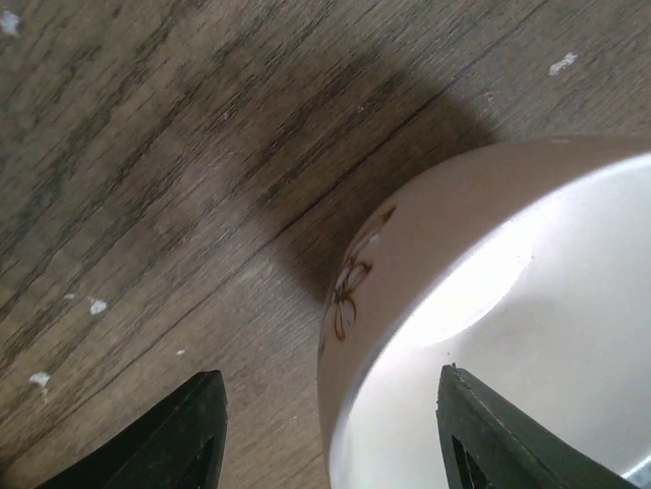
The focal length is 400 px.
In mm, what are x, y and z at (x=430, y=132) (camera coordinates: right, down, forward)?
(30, -35, 120)

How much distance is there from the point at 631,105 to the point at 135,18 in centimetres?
15.3

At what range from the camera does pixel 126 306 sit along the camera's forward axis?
0.397ft

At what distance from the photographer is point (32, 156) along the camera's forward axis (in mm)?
96

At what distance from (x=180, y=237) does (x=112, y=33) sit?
5.3 centimetres

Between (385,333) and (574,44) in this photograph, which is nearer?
(385,333)

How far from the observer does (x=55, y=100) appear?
0.300ft

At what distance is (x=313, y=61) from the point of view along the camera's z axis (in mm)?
102

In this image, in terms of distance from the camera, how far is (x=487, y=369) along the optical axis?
14.8cm

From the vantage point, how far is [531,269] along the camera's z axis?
0.463 ft

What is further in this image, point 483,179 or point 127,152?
point 127,152

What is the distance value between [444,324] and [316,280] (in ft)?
0.17

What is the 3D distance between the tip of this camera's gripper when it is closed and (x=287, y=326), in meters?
0.05

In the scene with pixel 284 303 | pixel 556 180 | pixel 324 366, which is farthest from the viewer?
pixel 284 303

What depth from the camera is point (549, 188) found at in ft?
0.20

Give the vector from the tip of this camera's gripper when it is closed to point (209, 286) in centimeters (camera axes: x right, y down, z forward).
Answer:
(-3.8, -2.3, 3.0)

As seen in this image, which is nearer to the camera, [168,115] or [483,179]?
[483,179]

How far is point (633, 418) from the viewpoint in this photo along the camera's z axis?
0.12 meters

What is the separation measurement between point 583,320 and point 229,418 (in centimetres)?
13.4

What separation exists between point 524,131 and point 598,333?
0.07m

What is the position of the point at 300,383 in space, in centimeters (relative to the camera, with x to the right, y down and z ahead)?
(-1.1, 5.3, 15.6)

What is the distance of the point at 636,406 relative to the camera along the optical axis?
0.399 feet

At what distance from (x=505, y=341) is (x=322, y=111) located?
0.10 metres

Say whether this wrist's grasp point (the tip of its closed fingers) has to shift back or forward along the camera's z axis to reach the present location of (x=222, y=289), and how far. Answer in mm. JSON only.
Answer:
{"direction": "forward", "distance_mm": 32}

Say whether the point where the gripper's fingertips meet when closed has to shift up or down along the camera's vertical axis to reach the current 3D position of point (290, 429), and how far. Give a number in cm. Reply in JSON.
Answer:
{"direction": "down", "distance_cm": 4.1}

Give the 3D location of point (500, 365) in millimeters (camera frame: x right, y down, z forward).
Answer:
(63, 43, 146)

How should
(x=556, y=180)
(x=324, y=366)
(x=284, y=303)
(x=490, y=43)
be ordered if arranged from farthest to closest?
(x=284, y=303) > (x=490, y=43) > (x=324, y=366) > (x=556, y=180)
